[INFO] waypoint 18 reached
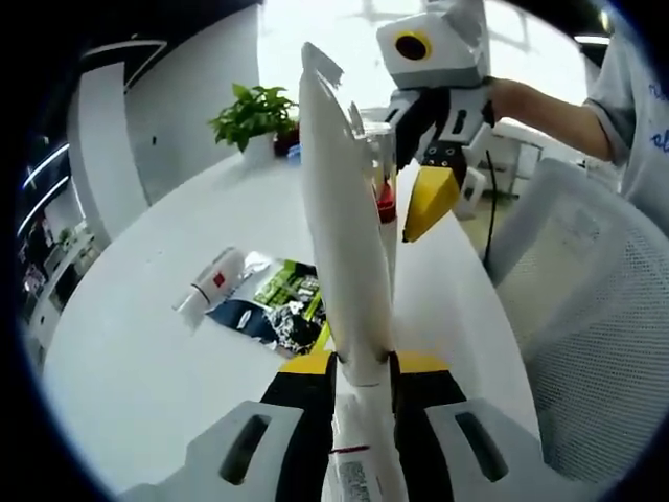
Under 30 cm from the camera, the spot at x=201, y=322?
Yes.

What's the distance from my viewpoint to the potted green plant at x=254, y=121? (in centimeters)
60.7

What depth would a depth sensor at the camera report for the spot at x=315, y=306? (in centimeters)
21.6

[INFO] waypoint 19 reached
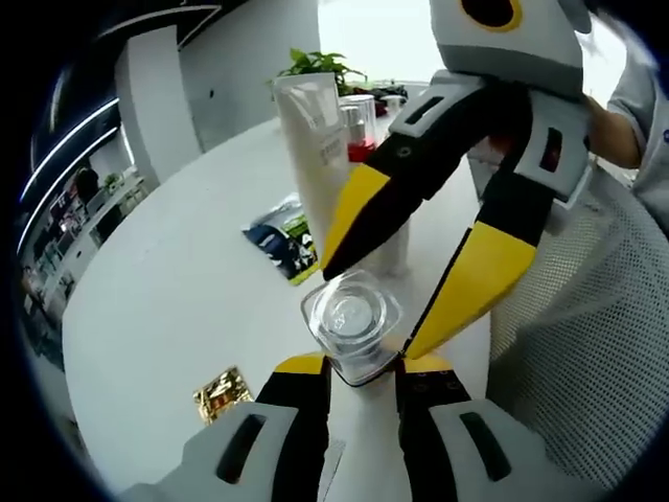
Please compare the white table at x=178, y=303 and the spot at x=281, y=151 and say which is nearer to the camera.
white table at x=178, y=303

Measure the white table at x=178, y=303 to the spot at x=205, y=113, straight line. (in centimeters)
324.0

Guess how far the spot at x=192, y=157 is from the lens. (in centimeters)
197.0

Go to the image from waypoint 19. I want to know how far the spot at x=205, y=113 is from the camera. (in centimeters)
198.6

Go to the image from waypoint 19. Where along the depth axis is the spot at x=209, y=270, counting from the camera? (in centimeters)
25.6

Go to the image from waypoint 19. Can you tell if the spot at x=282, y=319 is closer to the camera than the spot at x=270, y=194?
Yes.

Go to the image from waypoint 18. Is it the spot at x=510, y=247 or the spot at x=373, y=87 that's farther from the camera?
spot at x=373, y=87

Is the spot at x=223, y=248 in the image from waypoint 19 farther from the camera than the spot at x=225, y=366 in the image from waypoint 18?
Yes.

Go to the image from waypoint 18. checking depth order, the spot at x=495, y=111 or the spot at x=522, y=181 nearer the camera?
spot at x=495, y=111

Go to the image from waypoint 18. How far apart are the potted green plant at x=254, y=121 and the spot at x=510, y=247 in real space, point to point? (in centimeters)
81.3

